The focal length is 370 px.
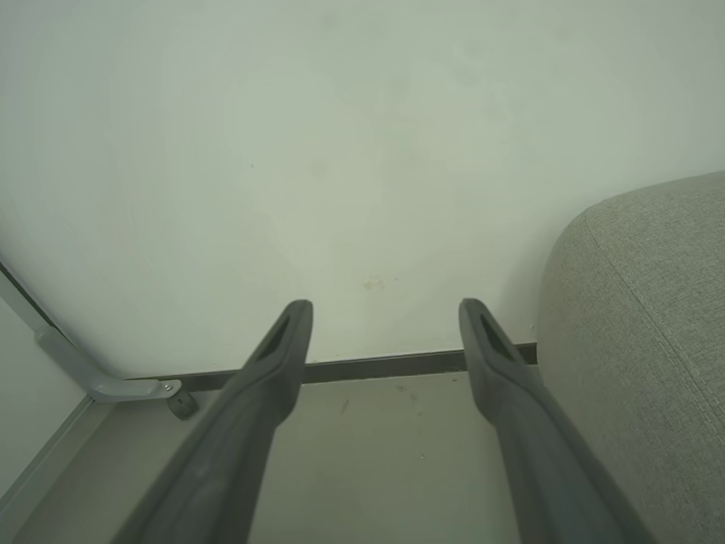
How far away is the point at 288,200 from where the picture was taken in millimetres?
530

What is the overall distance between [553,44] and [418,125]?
0.157 metres

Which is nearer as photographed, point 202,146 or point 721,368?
point 721,368

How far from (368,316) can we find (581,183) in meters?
0.366

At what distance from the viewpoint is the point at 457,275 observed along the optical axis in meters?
0.543

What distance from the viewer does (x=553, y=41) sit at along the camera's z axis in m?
0.366

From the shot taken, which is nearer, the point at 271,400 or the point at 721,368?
the point at 271,400

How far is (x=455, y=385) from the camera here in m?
0.626

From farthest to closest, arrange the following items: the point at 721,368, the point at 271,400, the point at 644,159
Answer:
1. the point at 644,159
2. the point at 721,368
3. the point at 271,400

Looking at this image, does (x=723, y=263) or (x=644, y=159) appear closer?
(x=723, y=263)

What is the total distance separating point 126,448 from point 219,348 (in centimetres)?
27.5

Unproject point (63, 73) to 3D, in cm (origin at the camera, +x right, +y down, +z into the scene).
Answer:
(-36.8, -24.4, 49.5)

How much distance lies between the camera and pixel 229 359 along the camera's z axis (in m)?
0.751

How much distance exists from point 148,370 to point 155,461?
0.208m

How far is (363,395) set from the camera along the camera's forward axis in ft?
2.207

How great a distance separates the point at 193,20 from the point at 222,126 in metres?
0.110

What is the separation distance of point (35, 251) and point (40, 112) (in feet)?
0.874

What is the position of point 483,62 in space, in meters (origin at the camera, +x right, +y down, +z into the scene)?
(0.127, -0.219, 0.392)

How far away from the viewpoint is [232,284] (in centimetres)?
63.9

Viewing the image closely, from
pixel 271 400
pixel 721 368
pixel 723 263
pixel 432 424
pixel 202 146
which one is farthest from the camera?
pixel 432 424

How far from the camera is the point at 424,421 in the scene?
0.590m

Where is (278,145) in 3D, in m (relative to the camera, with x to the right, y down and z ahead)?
(-0.104, -0.158, 0.490)

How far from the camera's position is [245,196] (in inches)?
21.25
